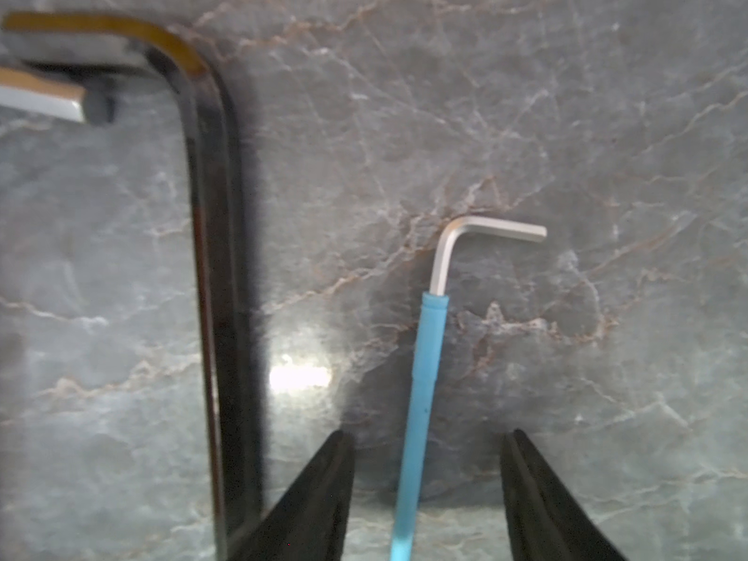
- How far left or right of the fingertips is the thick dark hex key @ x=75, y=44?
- I'd say 0.08 metres left.
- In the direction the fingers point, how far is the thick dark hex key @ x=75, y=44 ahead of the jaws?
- Still 0.03 metres.
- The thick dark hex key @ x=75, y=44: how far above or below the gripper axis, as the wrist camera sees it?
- Estimate: 0.10 metres up.
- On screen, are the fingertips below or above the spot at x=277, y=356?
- The fingertips appear below the spot at x=277, y=356 in the photo.
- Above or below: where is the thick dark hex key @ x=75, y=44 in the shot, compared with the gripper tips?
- In the shot, the thick dark hex key @ x=75, y=44 is above the gripper tips.
